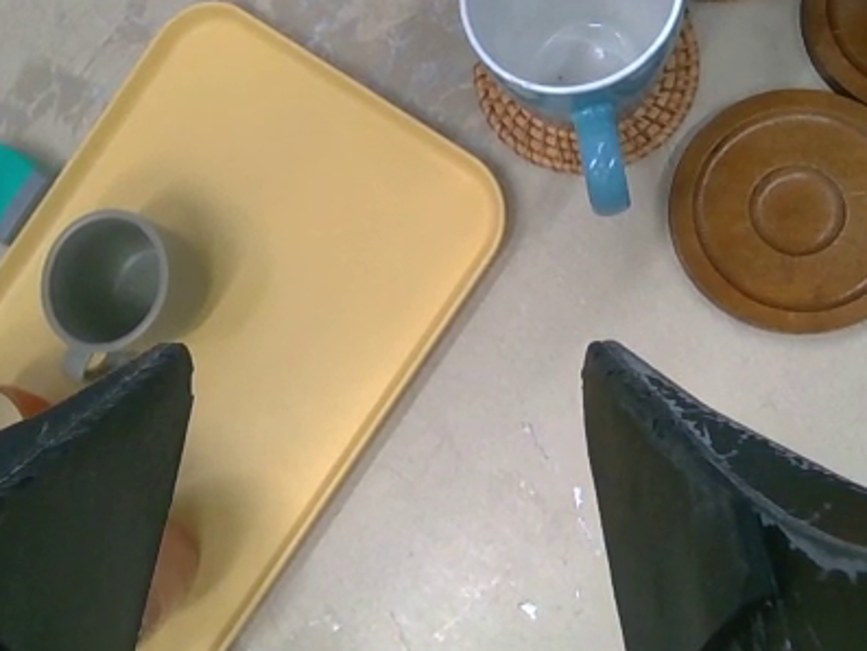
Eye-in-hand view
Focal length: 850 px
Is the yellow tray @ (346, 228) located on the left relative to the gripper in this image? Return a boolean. True
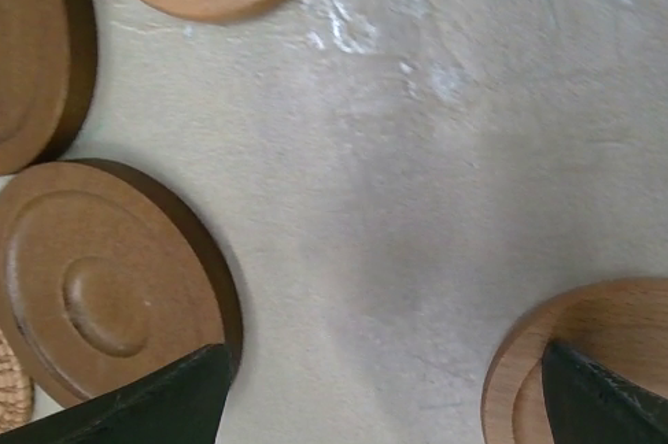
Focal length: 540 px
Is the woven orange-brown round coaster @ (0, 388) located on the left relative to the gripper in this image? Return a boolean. True
